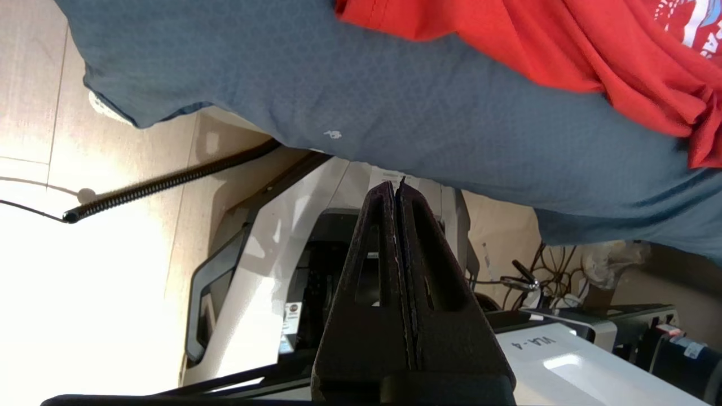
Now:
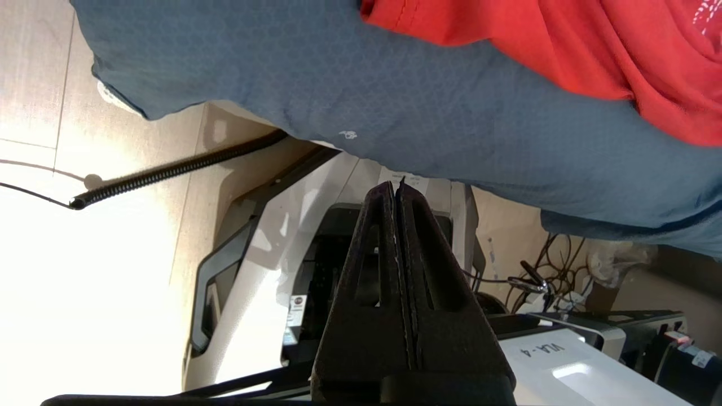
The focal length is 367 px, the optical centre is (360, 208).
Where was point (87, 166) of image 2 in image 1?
[79, 181]
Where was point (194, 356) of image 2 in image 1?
[189, 367]
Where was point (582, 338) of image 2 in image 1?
[573, 331]
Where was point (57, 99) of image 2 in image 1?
[50, 115]
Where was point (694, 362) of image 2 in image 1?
[686, 353]
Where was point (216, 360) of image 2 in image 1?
[212, 368]
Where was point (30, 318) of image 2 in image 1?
[23, 335]
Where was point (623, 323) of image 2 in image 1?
[614, 316]
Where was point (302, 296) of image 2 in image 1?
[297, 304]
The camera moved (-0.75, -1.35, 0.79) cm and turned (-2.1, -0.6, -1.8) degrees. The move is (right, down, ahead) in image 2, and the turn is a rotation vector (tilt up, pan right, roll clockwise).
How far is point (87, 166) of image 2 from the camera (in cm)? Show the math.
Same point in image 1: (79, 181)
Lens distortion: small
Corrected for the turn = (79, 181) rotated by (2.1, 0.6, 1.8) degrees = (85, 159)
Disparity in y = 159 − 166 = -7 px, too small to triangulate
Depth by eye ≈ 60.8 cm
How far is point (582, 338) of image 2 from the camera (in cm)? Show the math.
Same point in image 1: (573, 331)
Lens distortion: small
Corrected for the turn = (573, 331) rotated by (2.1, 0.6, 1.8) degrees = (572, 324)
Disparity in y = 324 − 338 = -14 px
Pixels from centre = 324 − 208 = 116 px
Depth = (focal length × move down − pixels from centre × move ahead) / disparity = (367 × (-1.35) − 116 × 0.79) / (-14) = (-495.45 − 91.64) / (-14) = -587.09 / (-14) = 41.9 cm
